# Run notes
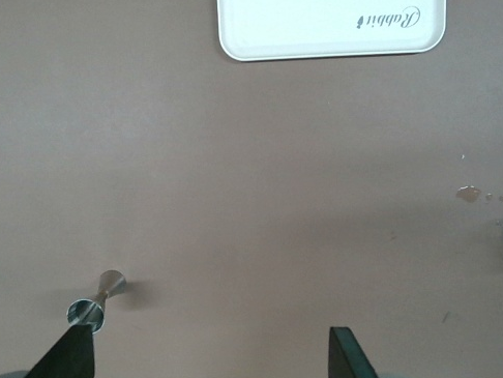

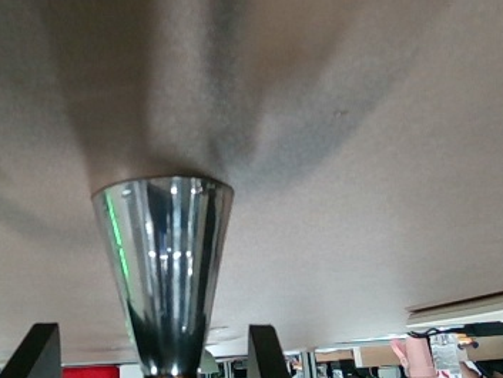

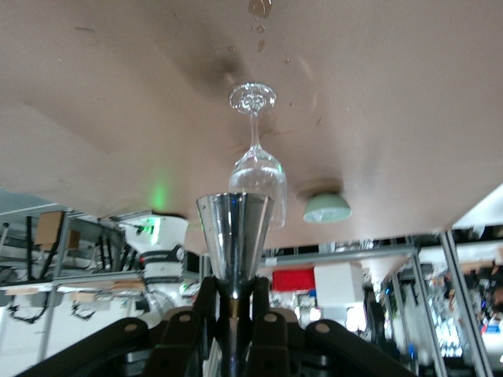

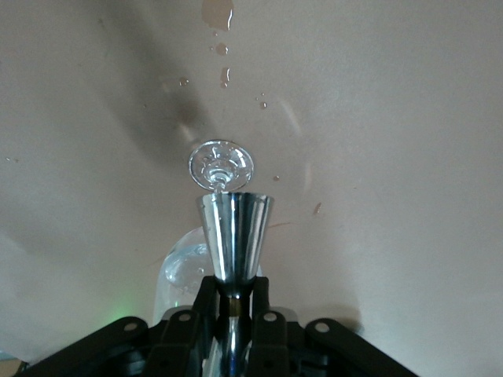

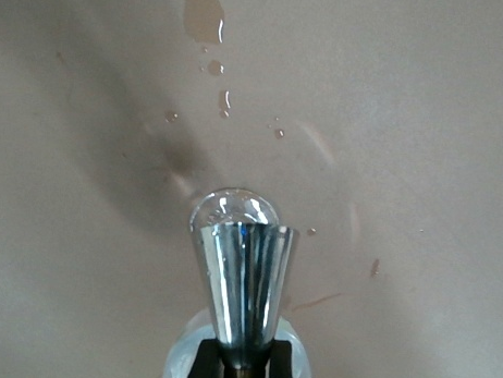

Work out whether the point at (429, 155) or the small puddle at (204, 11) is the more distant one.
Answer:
the point at (429, 155)
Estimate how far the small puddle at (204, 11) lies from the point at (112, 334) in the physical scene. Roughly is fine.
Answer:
293 millimeters
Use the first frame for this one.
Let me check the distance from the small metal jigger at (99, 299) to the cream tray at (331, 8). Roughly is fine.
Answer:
506 millimeters
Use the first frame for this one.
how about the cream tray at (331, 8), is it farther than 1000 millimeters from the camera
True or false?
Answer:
false
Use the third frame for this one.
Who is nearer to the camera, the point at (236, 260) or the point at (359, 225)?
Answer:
the point at (236, 260)
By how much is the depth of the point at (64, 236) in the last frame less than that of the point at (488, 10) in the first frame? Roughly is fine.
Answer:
234 millimeters
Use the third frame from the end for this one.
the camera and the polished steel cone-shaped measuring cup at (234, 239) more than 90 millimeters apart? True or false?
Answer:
true
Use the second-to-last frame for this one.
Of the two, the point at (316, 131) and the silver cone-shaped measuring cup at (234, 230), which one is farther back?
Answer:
the point at (316, 131)
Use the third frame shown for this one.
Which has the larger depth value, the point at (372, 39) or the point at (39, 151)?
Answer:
the point at (39, 151)
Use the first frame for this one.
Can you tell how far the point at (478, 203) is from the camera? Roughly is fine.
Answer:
604 millimeters
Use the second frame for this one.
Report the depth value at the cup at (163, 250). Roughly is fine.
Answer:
142 millimeters
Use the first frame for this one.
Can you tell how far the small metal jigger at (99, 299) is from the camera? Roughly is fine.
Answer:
530 millimeters
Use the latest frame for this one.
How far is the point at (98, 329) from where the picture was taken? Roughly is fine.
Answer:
385 millimeters
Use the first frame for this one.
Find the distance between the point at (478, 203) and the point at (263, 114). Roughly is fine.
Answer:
344 millimeters
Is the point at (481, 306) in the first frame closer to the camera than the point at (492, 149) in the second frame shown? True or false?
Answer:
false
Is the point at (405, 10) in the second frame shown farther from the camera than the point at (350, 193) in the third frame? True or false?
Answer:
false
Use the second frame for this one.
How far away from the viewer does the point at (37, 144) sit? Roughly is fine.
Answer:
116 millimeters
